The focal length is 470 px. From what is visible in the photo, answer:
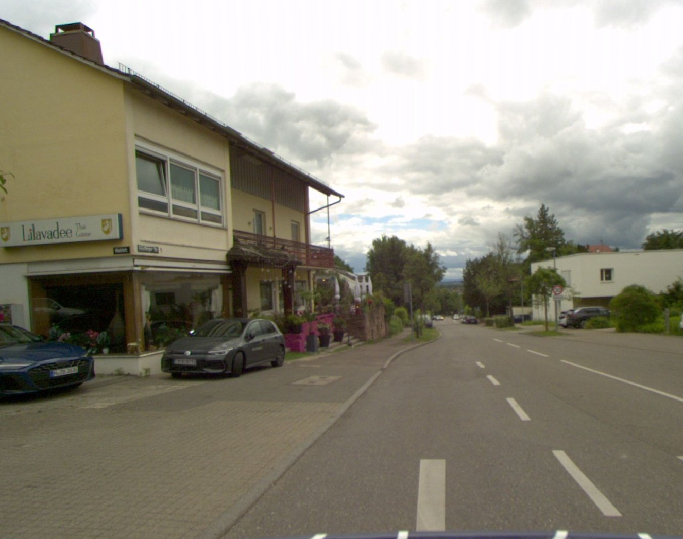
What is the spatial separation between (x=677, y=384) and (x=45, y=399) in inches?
500

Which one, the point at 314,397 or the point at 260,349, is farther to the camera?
the point at 260,349

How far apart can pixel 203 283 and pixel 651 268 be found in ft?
156

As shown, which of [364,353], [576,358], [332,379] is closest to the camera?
[332,379]

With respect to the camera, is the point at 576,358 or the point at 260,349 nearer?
the point at 260,349

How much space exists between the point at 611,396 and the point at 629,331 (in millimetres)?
21581

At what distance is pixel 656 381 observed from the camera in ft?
29.7

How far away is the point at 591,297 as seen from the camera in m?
49.4

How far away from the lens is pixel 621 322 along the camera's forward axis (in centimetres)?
2578

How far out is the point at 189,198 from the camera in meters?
14.6

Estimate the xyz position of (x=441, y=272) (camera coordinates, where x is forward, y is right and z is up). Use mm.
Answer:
(29771, 6676, -253)

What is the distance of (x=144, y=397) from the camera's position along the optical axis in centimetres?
1001

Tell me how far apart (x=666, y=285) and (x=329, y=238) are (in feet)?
131

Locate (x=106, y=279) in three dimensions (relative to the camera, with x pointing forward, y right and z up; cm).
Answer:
(1219, -551, -28)

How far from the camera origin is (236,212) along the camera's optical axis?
64.1 ft

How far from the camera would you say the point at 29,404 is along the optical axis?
31.4ft

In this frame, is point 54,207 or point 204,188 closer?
point 54,207

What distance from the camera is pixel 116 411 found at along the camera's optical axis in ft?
28.4

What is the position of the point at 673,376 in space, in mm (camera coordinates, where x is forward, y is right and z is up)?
(9596, 7581, -2431)

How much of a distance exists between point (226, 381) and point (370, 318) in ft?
52.2

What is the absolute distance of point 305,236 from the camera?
85.3ft

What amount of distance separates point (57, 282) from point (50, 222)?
1.54 metres

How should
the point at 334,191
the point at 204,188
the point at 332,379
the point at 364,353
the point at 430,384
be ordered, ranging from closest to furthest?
the point at 430,384 < the point at 332,379 < the point at 204,188 < the point at 364,353 < the point at 334,191
